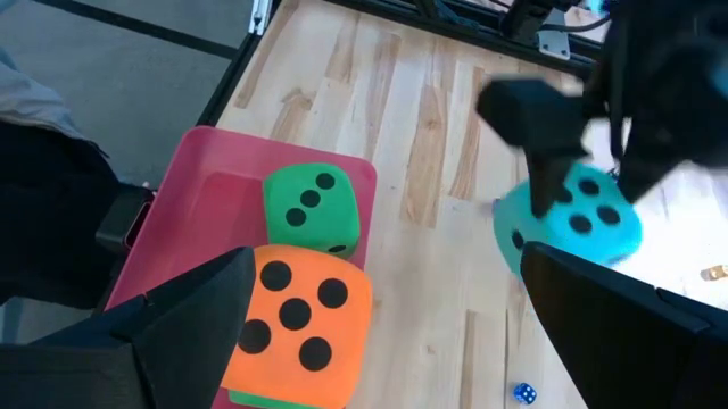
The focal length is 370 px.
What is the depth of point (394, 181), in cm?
43.5
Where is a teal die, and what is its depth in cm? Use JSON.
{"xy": [589, 226], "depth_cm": 26.9}
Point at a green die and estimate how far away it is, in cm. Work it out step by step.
Position in the image: (309, 199)
Endpoints: (265, 211), (357, 211)
Size in the image = 357 - 265 = 92 px
Actual size ~ 7.7 cm
Depth = focal length * actual size / size in the image = 370 * 7.7 / 92 = 31.0 cm
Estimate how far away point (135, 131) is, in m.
1.320
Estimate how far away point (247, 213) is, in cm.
38.4
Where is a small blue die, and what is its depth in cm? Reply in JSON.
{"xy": [524, 391], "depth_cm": 34.7}
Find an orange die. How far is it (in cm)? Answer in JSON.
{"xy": [294, 365], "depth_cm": 18.6}
